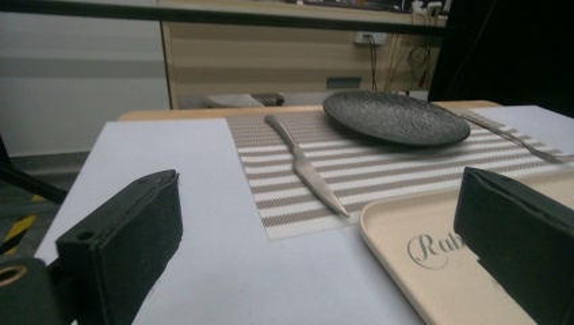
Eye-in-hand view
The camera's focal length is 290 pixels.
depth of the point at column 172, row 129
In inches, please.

Approximately 14.8 in.

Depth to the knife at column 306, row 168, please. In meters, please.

Approximately 0.310 m.

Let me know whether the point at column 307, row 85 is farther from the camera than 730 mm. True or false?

True.

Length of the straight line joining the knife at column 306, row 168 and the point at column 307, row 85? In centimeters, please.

Approximately 131.6 cm.

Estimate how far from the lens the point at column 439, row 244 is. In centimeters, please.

Approximately 22.7 cm.

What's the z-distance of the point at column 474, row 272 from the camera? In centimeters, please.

Approximately 20.5 cm.

